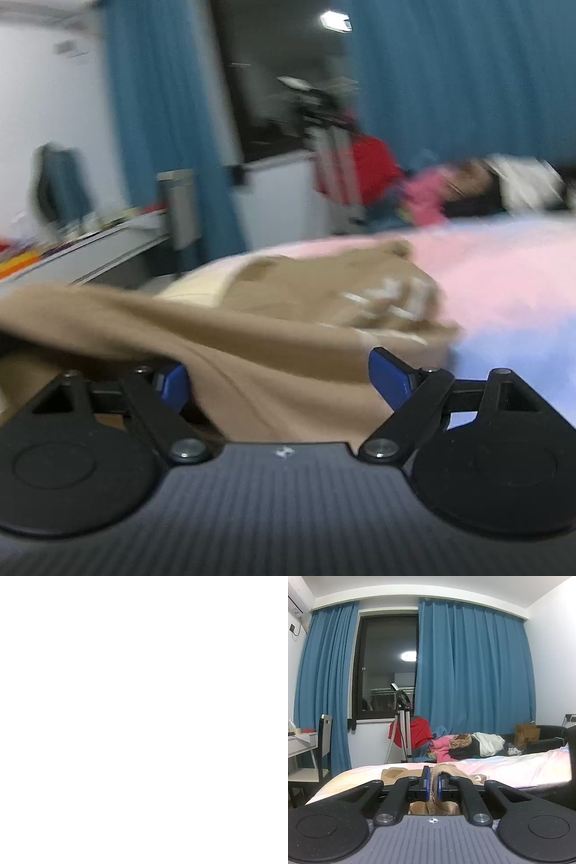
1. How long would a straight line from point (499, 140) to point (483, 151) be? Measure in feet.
~0.4 ft
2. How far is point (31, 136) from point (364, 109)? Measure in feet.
~5.5 ft
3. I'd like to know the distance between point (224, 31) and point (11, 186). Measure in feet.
~4.8 ft
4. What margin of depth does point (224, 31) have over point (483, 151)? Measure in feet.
~0.7 ft
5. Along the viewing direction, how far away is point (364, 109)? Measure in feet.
~4.4 ft
